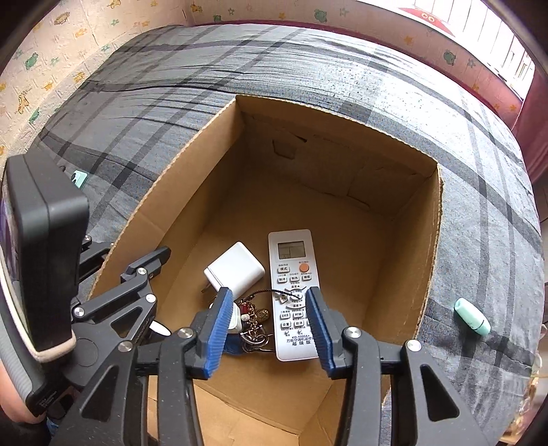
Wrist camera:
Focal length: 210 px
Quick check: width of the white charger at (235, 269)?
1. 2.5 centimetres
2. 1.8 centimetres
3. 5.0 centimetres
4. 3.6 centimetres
3
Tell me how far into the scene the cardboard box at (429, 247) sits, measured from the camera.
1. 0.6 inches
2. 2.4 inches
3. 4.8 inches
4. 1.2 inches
3
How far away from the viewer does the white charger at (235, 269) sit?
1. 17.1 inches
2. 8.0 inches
2
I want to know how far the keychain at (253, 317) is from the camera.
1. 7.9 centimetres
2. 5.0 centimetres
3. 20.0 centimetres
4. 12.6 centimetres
3
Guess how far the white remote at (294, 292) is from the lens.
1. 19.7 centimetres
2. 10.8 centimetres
1
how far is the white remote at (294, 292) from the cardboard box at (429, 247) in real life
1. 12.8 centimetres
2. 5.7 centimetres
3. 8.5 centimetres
1
